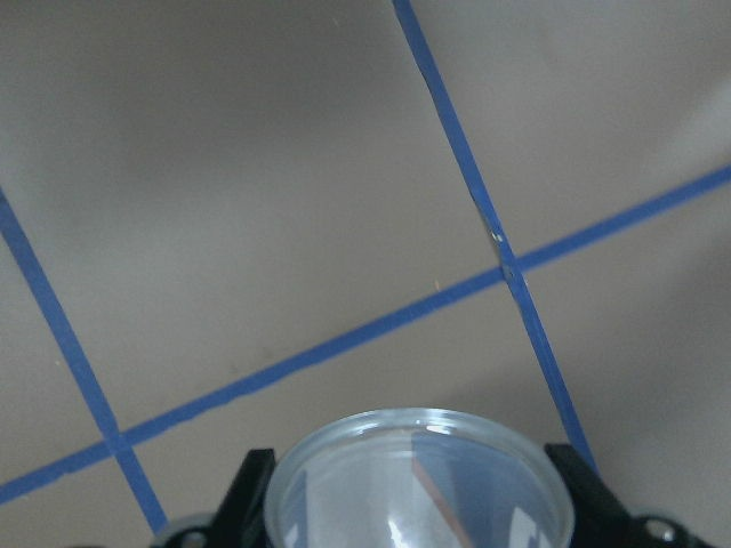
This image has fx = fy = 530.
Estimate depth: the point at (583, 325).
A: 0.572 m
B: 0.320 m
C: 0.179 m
B
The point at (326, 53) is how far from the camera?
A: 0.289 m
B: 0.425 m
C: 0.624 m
A
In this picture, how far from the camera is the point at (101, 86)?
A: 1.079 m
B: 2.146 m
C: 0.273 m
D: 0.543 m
C
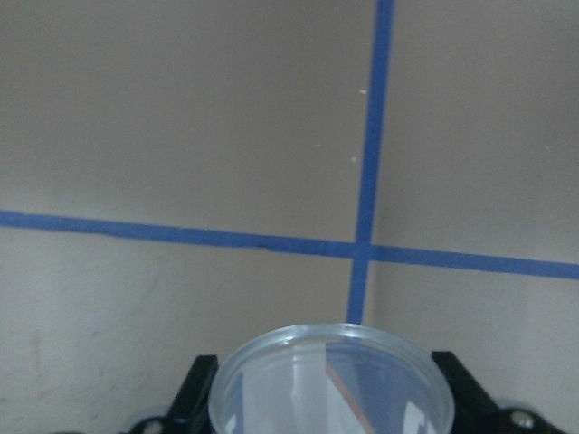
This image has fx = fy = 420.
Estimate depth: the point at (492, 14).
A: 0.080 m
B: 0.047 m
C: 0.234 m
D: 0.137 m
C
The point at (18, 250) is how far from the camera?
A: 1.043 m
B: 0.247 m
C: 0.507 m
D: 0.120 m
B
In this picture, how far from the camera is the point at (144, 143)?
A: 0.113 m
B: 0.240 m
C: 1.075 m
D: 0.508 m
B
